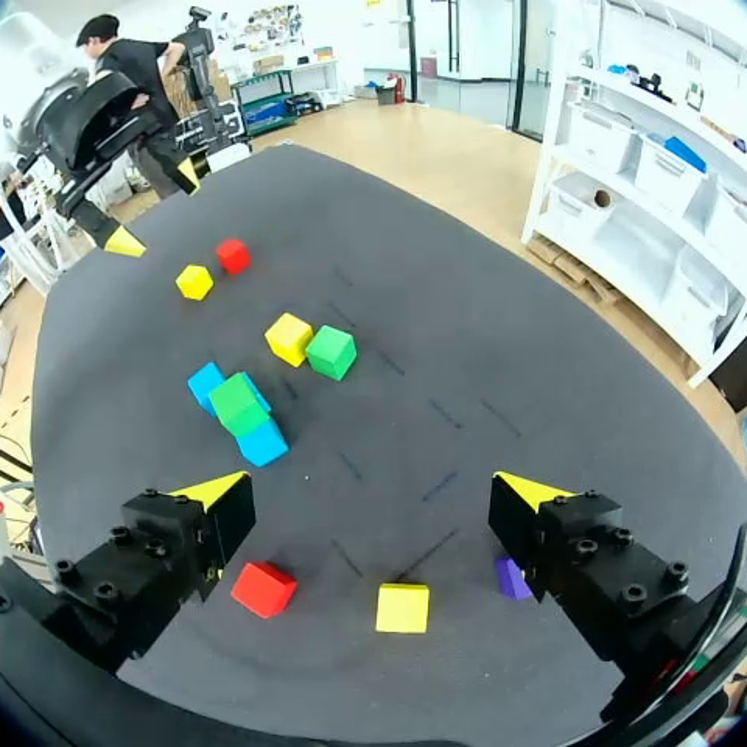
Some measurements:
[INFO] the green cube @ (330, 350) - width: 1.4 in
